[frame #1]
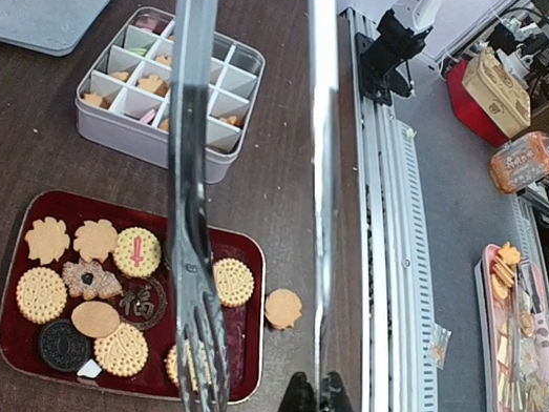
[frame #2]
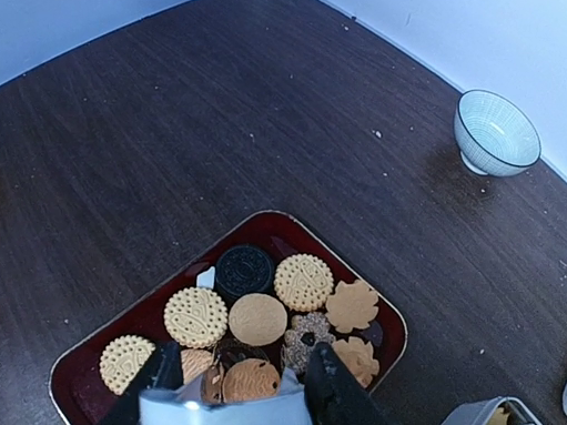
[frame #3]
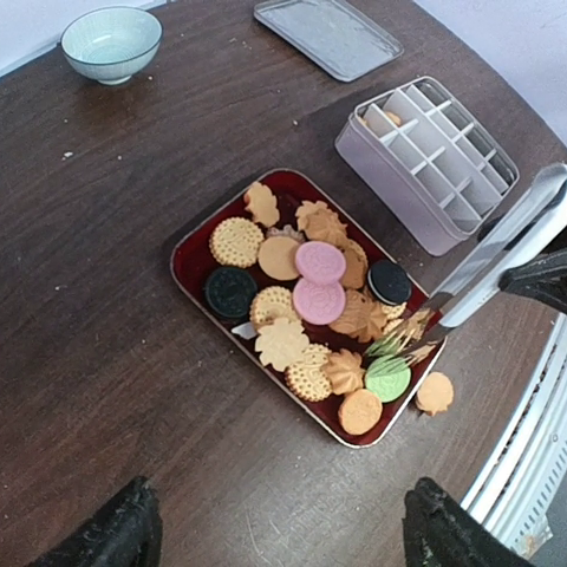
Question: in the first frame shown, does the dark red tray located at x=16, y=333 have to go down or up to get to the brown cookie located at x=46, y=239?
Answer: up

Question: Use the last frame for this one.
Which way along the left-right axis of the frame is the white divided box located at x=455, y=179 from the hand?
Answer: right

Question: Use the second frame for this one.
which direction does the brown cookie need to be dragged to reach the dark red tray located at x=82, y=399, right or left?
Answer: left

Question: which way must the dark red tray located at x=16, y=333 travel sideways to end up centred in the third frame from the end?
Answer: right

